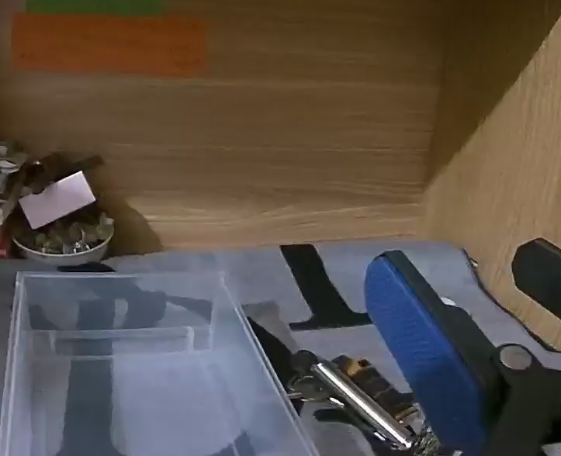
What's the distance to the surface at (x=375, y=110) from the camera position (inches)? Somewhere near 22.6 inches.
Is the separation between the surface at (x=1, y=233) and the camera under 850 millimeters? Yes.
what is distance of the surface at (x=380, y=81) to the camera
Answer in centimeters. About 55.8 centimeters.
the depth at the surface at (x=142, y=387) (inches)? Roughly 13.6 inches from the viewpoint.
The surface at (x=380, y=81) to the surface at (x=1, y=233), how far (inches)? Just about 18.1 inches.
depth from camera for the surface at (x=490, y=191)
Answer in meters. The depth is 0.519 meters.
